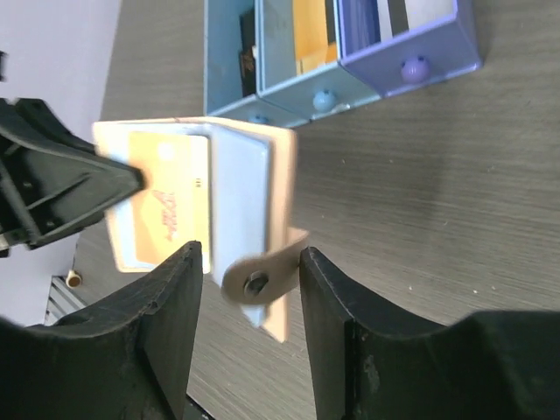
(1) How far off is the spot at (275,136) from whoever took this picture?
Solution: about 15.9 cm
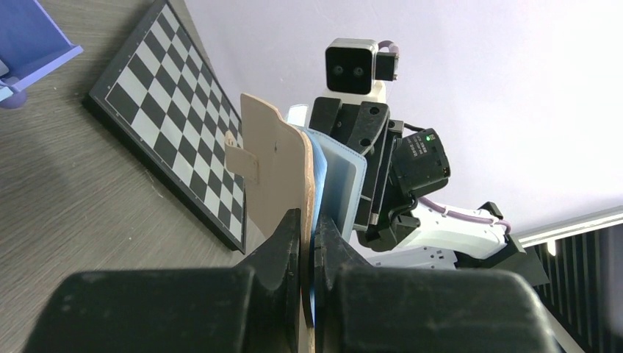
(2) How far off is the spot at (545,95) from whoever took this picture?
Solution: about 72.7 cm
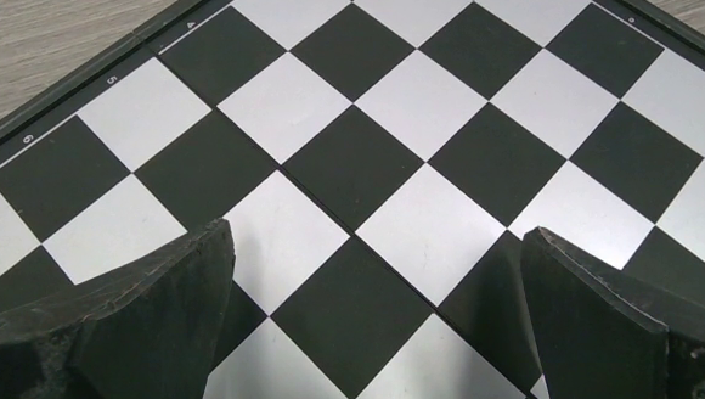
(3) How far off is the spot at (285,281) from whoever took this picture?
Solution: about 16.7 cm
